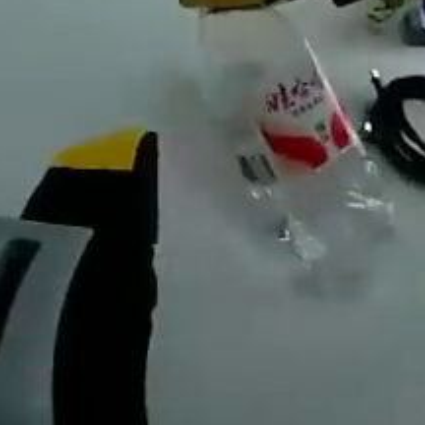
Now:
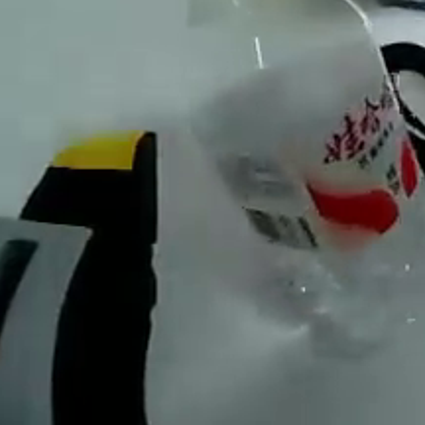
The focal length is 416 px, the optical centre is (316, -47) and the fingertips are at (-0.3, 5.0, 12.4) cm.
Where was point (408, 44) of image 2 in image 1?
[421, 77]
